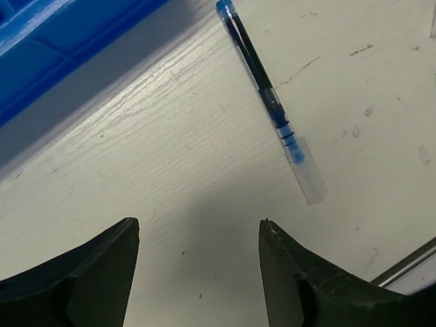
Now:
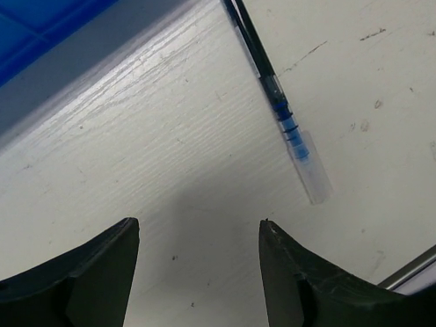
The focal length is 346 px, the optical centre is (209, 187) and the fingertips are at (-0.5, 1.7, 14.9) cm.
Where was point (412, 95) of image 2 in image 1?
[400, 104]
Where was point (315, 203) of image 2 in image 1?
[311, 203]
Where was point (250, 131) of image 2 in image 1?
[251, 138]
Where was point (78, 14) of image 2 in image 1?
[100, 39]
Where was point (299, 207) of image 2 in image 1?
[297, 207]
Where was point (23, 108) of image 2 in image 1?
[52, 119]
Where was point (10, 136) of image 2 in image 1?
[40, 144]
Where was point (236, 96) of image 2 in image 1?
[238, 107]
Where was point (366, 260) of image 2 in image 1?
[360, 257]
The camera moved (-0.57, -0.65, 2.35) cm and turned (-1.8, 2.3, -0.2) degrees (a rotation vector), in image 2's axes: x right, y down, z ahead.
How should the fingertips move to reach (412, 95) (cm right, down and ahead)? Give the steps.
Same point in image 1: (400, 104)
Lens distortion: small
With the camera's turn undone = (400, 104) rotated by (1.8, -2.3, 0.2) degrees = (384, 95)
Parallax in x = 384 - 412 = -28 px
Pixels from centre = 384 - 209 = 175 px
Depth = (focal length * move right - pixels from centre * move ahead) / parallax = (346 * (-0.57) - 175 * 2.35) / (-28) = (-197.22 - 411.25) / (-28) = -608.47 / (-28) = 21.7 cm
Right of the camera: about 12.9 cm
Down from the camera: about -5.9 cm
From the fingertips = (right, down, depth) - fingertips = (12.9, -5.9, 21.7) - (-0.5, 1.7, 14.9) = (13.4, -7.6, 6.8) cm
Between the fingers? no
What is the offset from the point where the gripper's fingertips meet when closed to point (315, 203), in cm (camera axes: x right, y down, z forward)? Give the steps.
Same point in image 1: (311, 203)
Lens distortion: small
With the camera's turn undone = (311, 203) rotated by (1.8, -2.3, 0.2) degrees = (296, 192)
Parallax in x = 296 - 315 = -19 px
Pixels from centre = 296 - 209 = 87 px
Depth = (focal length * move right - pixels from centre * move ahead) / parallax = (346 * (-0.57) - 87 * 2.35) / (-19) = (-197.22 - 204.45) / (-19) = -401.67 / (-19) = 21.1 cm
Right of the camera = (x - centre x) * depth / focal length = (315 - 209) * 21.1 / 346 = 6.5 cm
Down from the camera = (y - centre y) * depth / focal length = (203 - 187) * 21.1 / 346 = 1.0 cm
From the fingertips = (right, down, depth) - fingertips = (6.5, 1.0, 21.1) - (-0.5, 1.7, 14.9) = (7.0, -0.7, 6.2) cm
Between the fingers? no
